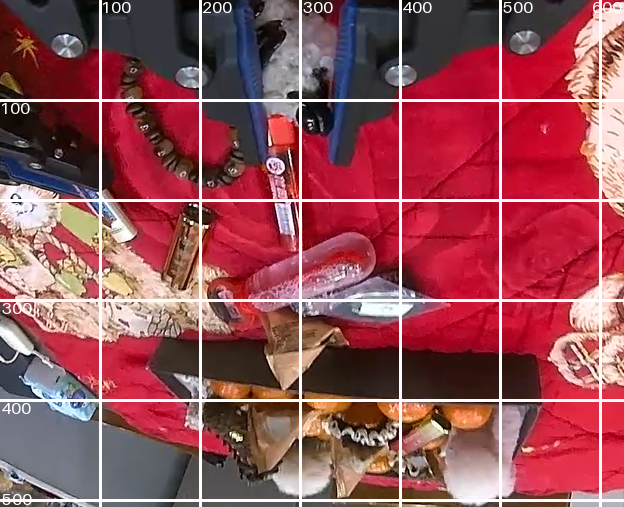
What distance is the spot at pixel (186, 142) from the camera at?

Approximately 18.5 cm

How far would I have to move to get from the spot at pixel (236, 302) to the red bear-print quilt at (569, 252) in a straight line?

Approximately 19.1 cm

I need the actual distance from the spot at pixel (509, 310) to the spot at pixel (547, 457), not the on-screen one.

Approximately 28.4 cm

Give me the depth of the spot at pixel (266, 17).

Approximately 10.0 cm

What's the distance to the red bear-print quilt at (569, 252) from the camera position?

Approximately 17.6 cm

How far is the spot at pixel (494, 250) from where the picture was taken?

Approximately 18.9 cm

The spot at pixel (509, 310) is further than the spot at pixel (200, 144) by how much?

Approximately 3.2 cm

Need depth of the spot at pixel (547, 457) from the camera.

Approximately 36.2 cm

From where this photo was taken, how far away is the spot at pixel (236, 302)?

Approximately 24.8 cm

